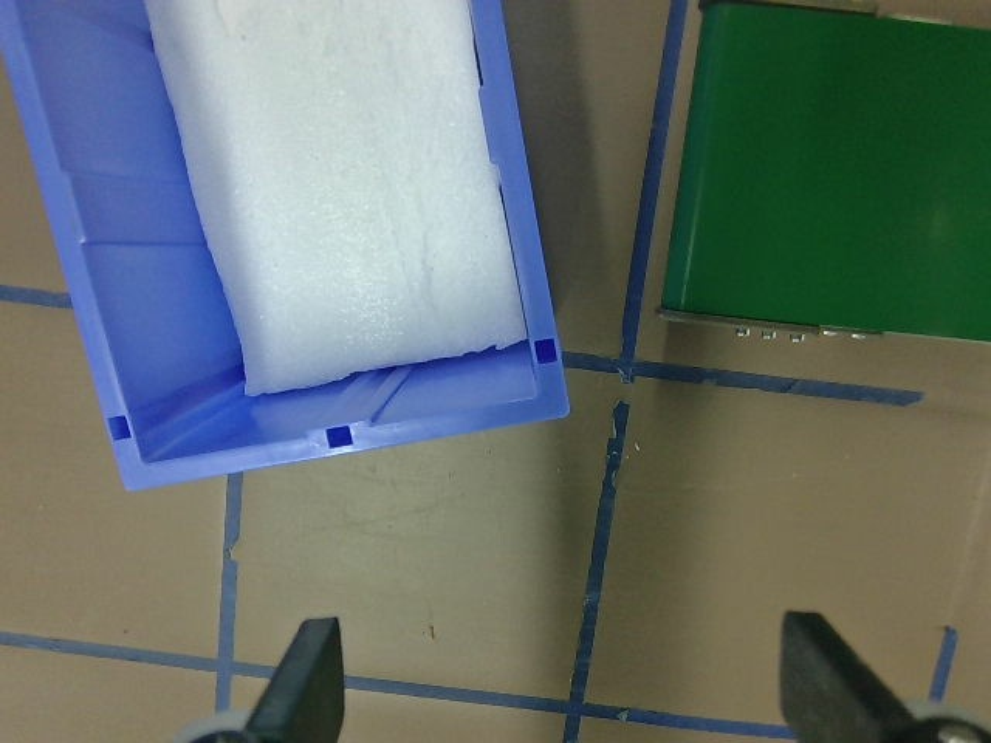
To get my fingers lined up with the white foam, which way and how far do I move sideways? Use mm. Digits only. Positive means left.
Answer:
100
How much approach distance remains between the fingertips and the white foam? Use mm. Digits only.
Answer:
255
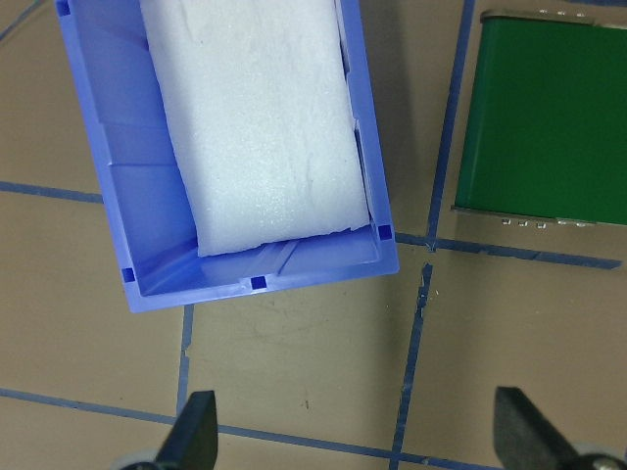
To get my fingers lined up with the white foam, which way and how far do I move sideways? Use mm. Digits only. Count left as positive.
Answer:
75
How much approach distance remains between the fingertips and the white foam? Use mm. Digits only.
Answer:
271
